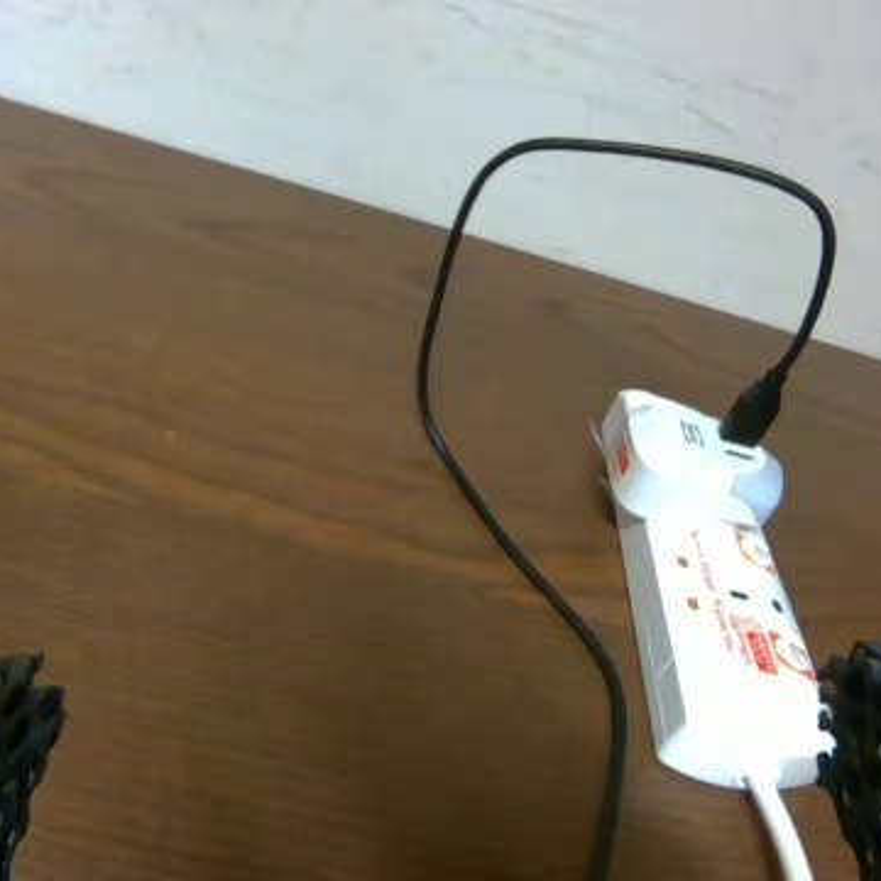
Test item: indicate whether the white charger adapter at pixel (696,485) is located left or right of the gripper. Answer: right
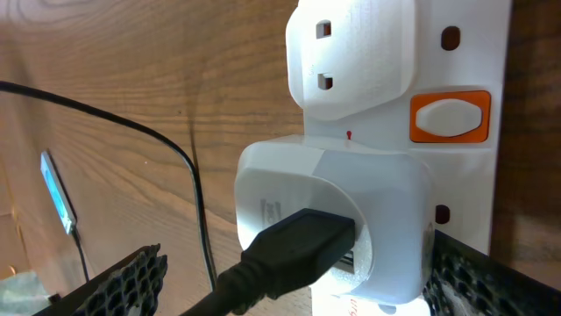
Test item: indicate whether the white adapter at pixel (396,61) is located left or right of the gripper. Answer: right
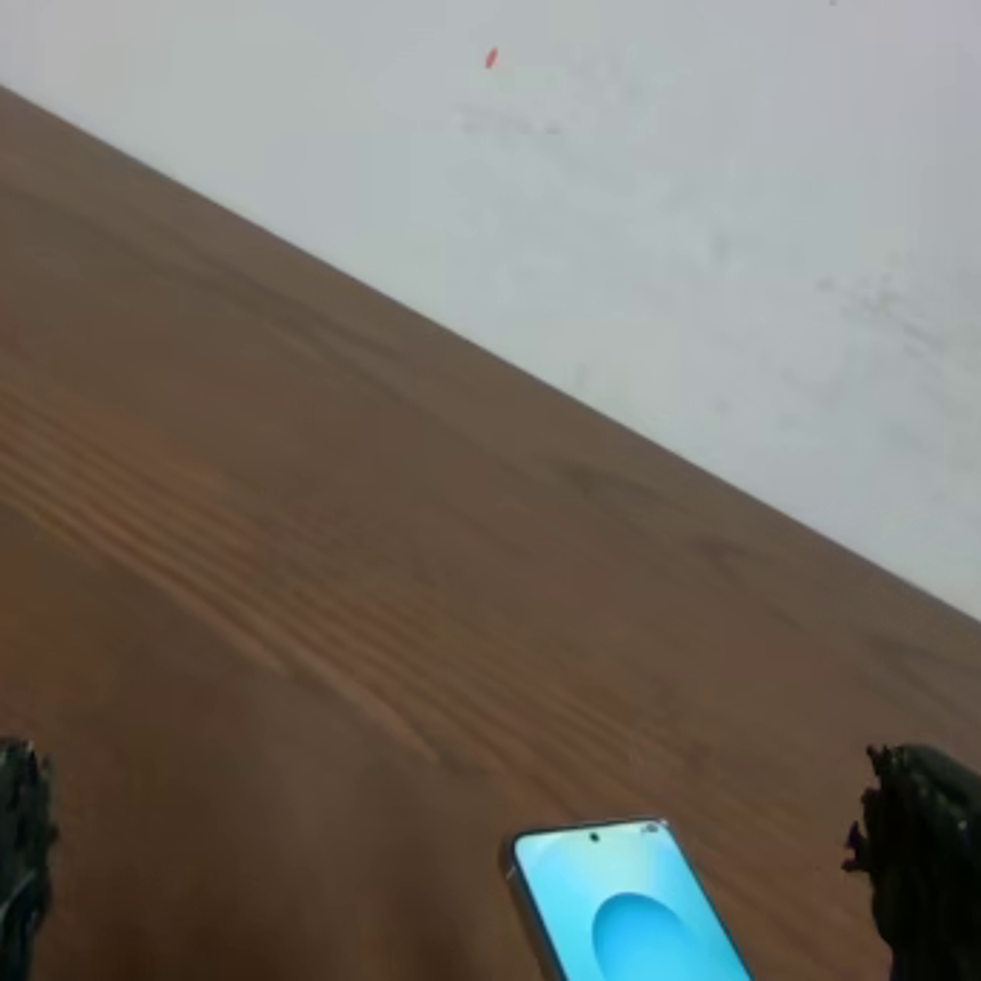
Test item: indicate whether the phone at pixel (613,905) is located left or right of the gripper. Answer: right
